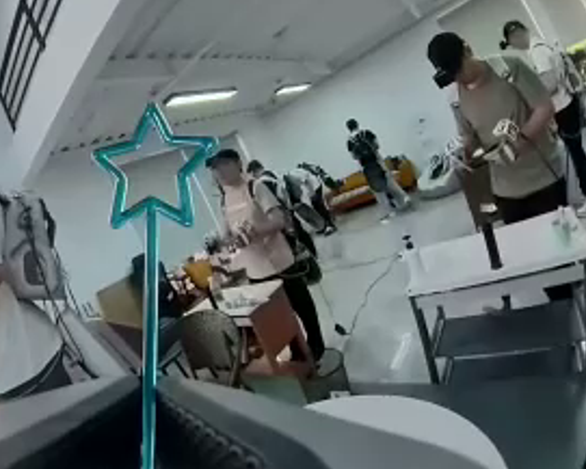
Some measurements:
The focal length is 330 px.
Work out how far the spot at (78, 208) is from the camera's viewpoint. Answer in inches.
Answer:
142.4
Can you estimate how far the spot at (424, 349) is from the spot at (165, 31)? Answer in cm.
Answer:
291.3
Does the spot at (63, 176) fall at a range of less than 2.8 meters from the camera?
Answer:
No
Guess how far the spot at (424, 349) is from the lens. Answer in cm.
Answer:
147.9
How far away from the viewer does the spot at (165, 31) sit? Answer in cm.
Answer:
238.7
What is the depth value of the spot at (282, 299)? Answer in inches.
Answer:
85.8
